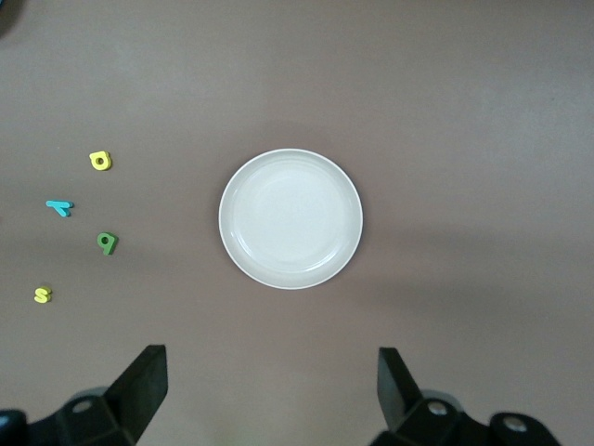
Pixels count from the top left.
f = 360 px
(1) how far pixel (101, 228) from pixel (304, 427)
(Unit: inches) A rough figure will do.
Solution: 18 inches.
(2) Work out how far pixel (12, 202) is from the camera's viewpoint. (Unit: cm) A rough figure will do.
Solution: 53 centimetres.
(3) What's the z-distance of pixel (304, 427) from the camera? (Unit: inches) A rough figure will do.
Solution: 24 inches.
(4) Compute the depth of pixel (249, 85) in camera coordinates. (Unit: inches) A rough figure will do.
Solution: 19 inches.
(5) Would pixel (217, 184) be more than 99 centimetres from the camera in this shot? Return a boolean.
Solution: False
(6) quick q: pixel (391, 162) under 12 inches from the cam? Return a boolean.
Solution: False
